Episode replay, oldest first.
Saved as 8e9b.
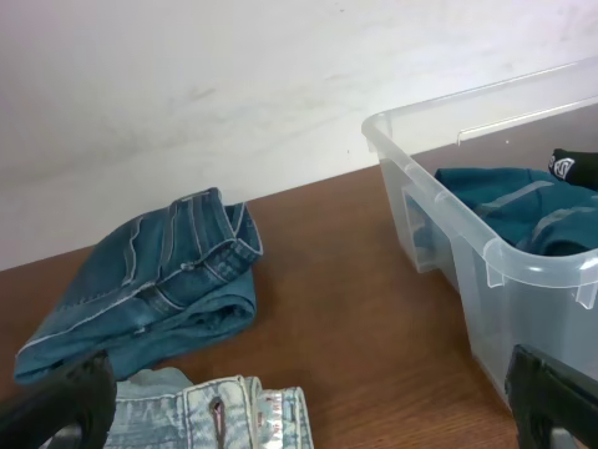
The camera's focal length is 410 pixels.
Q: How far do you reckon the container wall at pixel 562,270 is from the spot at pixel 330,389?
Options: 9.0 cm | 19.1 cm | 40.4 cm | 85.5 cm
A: 19.1 cm
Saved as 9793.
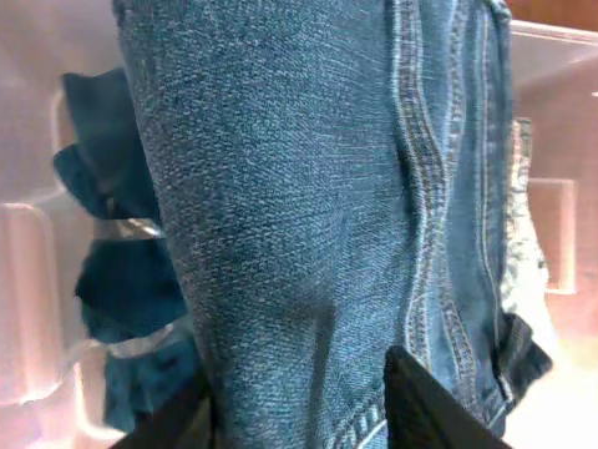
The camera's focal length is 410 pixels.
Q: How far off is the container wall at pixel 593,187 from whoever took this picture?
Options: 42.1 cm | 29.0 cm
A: 29.0 cm
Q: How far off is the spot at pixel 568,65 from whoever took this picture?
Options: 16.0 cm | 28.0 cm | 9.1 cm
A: 28.0 cm
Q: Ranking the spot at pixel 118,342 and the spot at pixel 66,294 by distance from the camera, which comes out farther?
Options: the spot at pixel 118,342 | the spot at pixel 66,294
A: the spot at pixel 66,294
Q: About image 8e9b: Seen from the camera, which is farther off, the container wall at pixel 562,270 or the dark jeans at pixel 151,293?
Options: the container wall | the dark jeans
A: the dark jeans
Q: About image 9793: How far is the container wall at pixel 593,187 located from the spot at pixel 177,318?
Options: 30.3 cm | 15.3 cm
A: 30.3 cm
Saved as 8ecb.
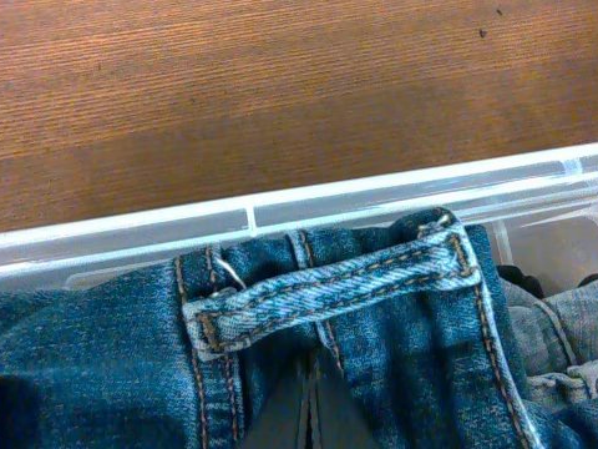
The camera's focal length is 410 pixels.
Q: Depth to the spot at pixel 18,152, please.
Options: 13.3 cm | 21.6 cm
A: 21.6 cm
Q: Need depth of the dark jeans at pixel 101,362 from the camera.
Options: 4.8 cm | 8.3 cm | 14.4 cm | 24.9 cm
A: 8.3 cm
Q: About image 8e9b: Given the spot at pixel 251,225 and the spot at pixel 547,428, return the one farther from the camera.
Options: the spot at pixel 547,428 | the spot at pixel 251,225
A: the spot at pixel 251,225
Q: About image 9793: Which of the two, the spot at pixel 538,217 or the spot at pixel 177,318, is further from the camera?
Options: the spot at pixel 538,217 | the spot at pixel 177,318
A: the spot at pixel 538,217
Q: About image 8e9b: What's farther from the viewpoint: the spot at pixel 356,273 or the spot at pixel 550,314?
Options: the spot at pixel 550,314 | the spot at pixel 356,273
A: the spot at pixel 356,273
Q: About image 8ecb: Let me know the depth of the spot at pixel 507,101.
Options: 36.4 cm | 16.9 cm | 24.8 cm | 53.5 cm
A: 24.8 cm
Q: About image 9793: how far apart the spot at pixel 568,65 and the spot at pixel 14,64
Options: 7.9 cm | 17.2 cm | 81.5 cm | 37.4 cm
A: 37.4 cm
